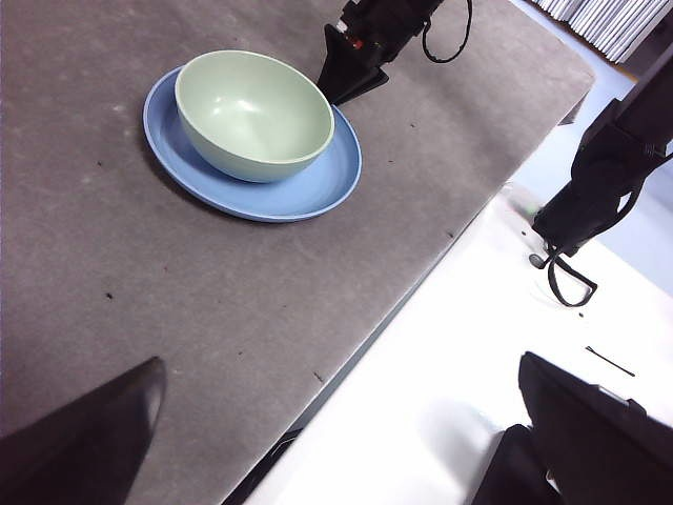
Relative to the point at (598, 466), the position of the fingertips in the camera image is higher.
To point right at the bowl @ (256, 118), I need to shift 9 cm to the left and 3 cm up.
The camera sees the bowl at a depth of 47 cm.
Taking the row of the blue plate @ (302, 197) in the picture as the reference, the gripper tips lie below it.
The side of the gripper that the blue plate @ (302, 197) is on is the left.
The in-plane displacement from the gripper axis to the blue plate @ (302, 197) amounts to 4 cm to the left and 4 cm down.
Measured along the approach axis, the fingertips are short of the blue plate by 33 cm.
